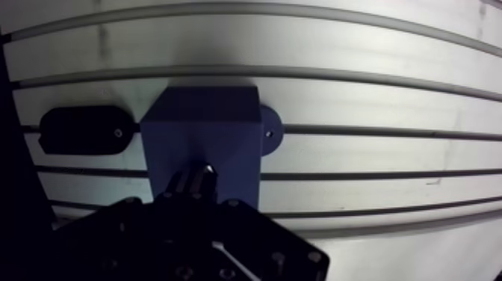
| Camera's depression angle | 62 deg |
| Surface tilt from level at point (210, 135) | 5 deg |
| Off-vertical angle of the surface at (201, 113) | 1 deg |
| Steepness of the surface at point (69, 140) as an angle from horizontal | 10 deg |
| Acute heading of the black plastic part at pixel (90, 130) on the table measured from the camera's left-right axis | 2 deg |
